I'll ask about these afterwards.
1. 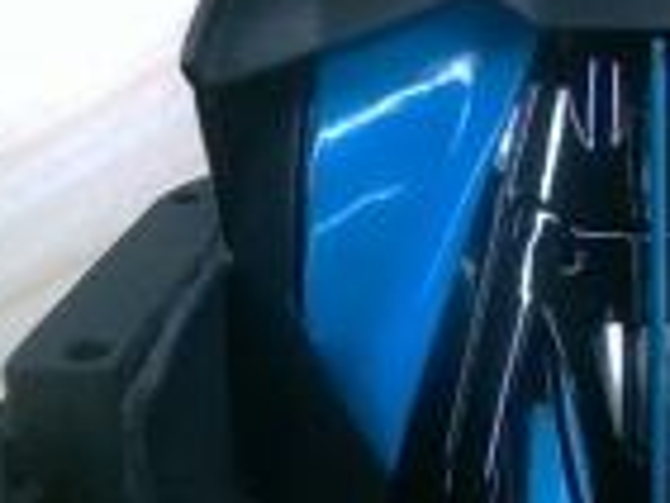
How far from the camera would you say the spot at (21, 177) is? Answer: 252 millimetres
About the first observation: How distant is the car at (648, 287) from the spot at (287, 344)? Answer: 27 millimetres
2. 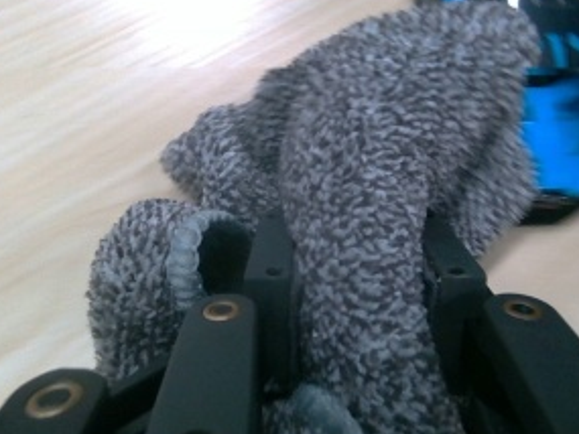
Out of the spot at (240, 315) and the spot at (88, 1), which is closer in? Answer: the spot at (240, 315)
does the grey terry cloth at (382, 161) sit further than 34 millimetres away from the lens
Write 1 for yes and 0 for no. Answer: 1
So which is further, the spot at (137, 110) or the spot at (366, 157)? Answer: the spot at (137, 110)
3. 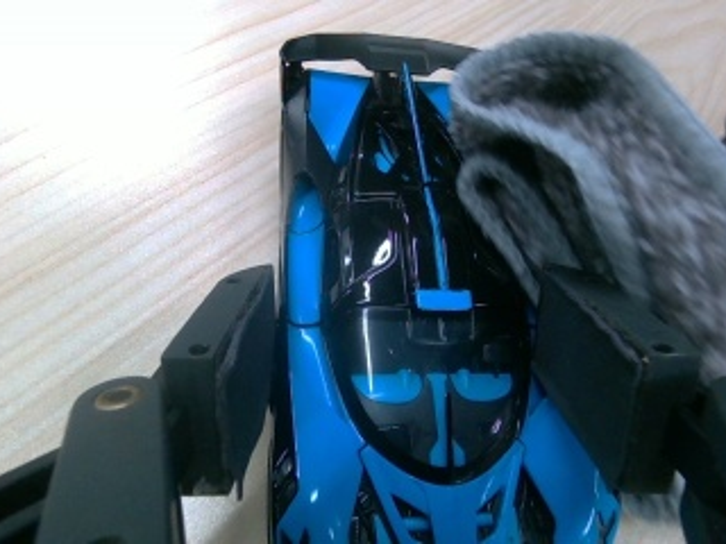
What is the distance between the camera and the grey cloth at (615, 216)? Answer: 79 millimetres
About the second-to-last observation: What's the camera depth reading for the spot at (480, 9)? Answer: 89 millimetres
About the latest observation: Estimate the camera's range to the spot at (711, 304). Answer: 81 millimetres
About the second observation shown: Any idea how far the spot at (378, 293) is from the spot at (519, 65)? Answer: 55 millimetres
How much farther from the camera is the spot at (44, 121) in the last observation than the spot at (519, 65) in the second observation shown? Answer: 67 millimetres
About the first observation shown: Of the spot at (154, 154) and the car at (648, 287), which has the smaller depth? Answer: the car at (648, 287)
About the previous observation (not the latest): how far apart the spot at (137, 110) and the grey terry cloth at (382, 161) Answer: 101 millimetres
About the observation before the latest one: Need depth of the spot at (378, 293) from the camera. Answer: 71 millimetres
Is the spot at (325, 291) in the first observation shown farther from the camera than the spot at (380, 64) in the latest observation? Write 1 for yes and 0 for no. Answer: 0
